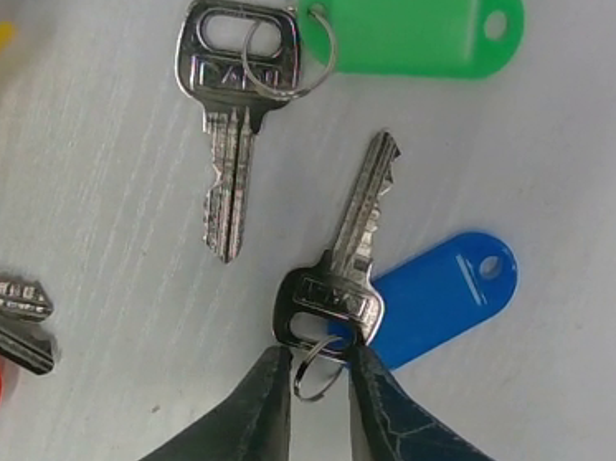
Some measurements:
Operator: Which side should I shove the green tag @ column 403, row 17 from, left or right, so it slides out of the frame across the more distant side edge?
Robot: Right.
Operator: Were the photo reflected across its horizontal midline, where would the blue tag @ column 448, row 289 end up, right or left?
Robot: Right.
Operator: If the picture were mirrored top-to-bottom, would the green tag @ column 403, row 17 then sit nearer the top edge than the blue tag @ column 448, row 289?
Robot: No.
